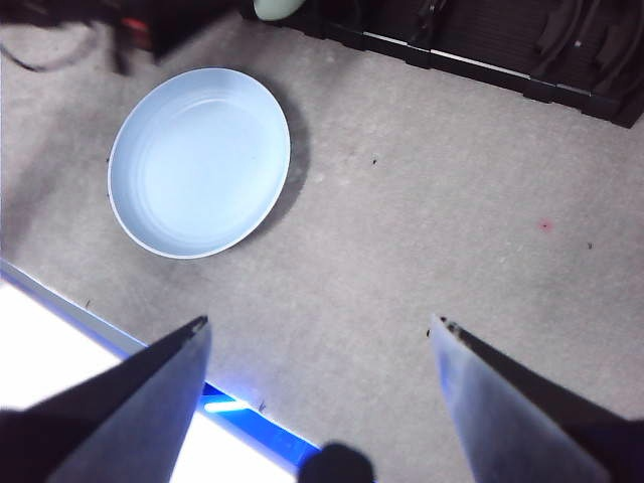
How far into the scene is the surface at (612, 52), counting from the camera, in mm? 380 millimeters
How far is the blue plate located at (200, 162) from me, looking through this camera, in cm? 47.7 centimeters
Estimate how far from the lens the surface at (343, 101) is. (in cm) 45.4 centimeters
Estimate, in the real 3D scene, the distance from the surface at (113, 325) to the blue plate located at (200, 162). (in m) 0.190 meters
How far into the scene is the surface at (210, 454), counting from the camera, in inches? 16.3 inches
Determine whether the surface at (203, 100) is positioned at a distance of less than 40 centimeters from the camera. Nope
